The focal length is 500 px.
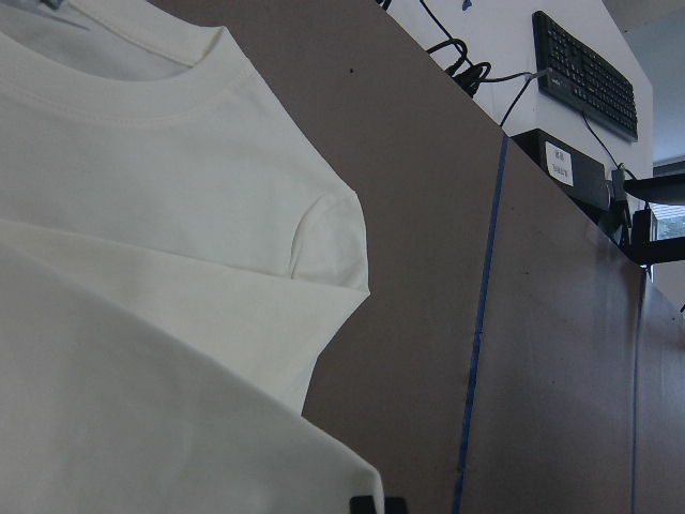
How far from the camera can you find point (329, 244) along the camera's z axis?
35.4cm

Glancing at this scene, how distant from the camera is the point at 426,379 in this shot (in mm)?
409

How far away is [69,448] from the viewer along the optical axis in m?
0.226

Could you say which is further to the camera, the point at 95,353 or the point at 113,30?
the point at 113,30

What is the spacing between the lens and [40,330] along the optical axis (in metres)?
0.226

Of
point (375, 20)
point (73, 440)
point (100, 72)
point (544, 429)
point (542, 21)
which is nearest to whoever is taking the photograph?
point (73, 440)

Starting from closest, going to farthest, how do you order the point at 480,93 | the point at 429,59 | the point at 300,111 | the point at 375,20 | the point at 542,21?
the point at 300,111 < the point at 375,20 < the point at 429,59 < the point at 480,93 < the point at 542,21

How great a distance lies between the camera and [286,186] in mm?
334

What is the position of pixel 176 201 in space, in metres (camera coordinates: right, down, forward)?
(-0.094, -0.033, 0.281)

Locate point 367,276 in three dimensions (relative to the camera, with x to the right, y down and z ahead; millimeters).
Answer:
(19, 13, 379)

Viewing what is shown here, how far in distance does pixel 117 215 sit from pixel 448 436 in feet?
1.030

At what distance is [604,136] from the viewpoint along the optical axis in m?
1.039

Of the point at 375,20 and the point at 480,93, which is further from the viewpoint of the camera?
the point at 480,93

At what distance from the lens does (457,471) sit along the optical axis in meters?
0.422

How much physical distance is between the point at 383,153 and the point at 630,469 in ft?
1.906

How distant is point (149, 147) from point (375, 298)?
7.60 inches

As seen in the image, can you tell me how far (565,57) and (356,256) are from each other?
762 mm

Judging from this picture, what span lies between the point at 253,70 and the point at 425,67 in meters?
0.197

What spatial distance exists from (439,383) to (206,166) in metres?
0.260

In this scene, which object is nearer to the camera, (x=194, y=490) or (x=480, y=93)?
(x=194, y=490)

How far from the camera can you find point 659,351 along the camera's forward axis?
808 mm

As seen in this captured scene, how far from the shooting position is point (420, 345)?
409 mm

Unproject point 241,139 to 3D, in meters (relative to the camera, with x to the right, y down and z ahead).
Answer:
(-0.064, -0.076, 0.315)
